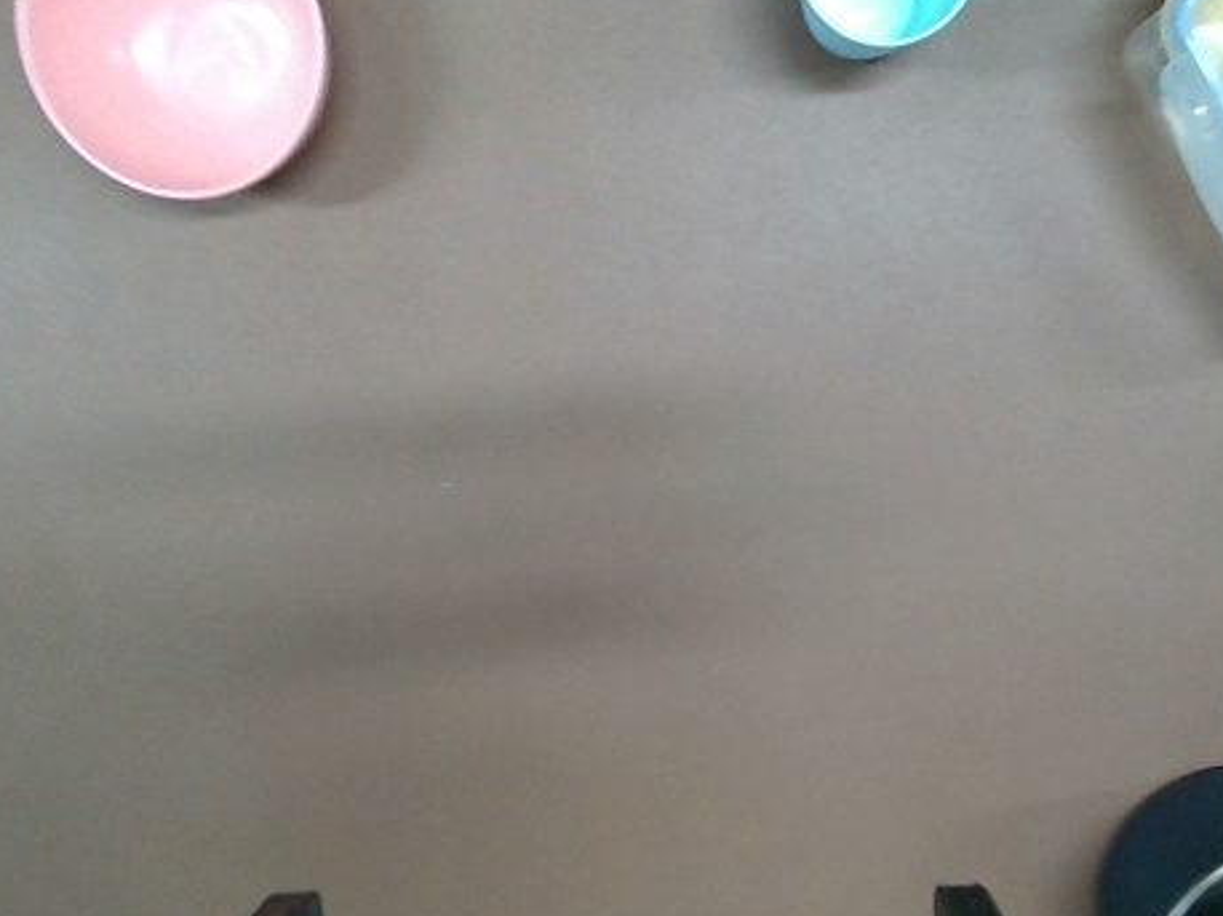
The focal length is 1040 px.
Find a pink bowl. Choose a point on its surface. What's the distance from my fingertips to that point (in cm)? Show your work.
Where the fingertips would meet: at (635, 901), depth ~ 16.4 cm
Pink bowl: at (166, 6), depth ~ 47.9 cm
Forward = object depth - fingertip depth = 47.9 - 16.4 = 31.5 cm
Right of the fingertips ~ -24.0 cm
Down from the fingertips ~ -30.2 cm
Total distance = sqrt(forward**2 + right**2 + down**2) = sqrt(31.5**2 + (-24.0)**2 + (-30.2)**2) = 49.8 cm
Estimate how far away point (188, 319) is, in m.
0.529
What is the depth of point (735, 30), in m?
0.493
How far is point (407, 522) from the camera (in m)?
0.554
